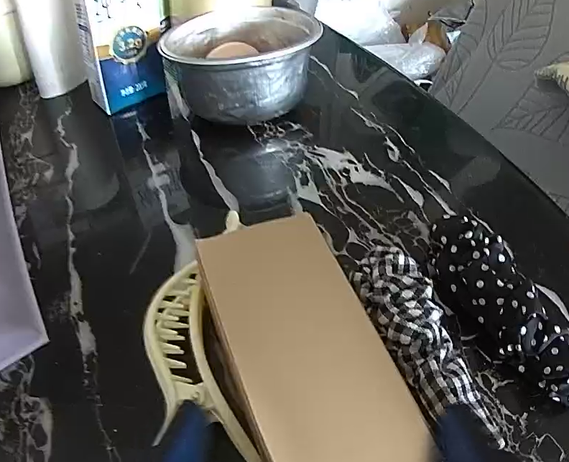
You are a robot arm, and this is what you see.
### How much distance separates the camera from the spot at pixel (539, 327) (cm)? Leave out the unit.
15.1

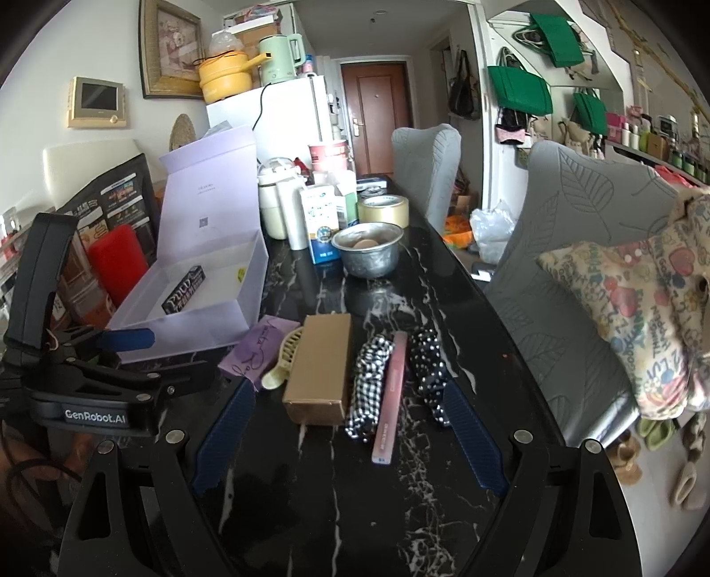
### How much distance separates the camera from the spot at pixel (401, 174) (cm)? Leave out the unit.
84.6

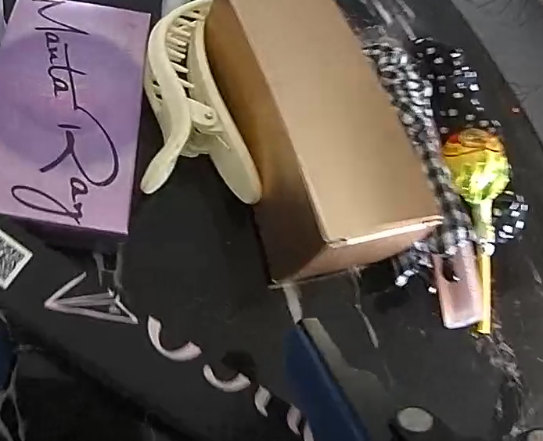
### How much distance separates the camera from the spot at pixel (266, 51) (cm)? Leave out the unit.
14.3

